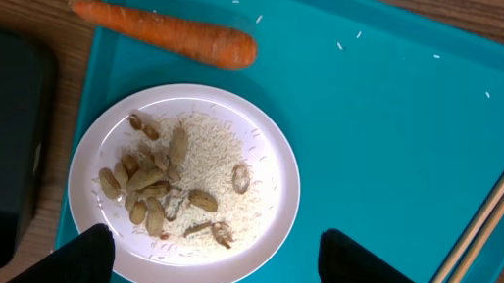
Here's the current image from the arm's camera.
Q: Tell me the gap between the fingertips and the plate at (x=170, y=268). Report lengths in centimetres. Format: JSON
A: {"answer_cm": 22.0}
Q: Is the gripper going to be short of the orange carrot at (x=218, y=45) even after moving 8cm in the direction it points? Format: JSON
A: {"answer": true}
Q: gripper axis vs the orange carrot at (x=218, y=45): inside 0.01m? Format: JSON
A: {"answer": false}
